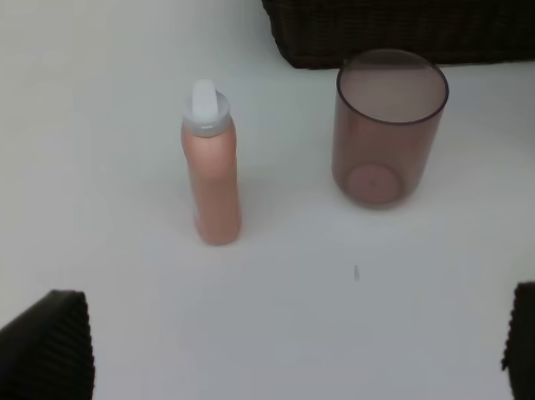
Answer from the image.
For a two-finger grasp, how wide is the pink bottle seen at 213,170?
0.029 meters.

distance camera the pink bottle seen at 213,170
0.382 meters.

